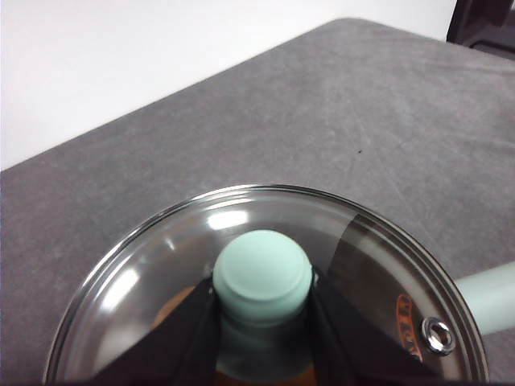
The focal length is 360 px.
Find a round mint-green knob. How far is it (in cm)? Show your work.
Pixel: (261, 273)
Edges: (213, 278), (311, 278)
Span in the image = 311 - 213 = 98 px
Real span: about 2.8 cm
Distance from the camera = focal length * real span / span in the image = 360 * 2.8 / 98 = 10.3 cm
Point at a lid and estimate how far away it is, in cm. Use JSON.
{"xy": [387, 275], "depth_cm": 16.6}
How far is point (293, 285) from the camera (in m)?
0.103
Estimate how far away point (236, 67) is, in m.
0.607
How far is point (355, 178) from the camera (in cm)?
41.2
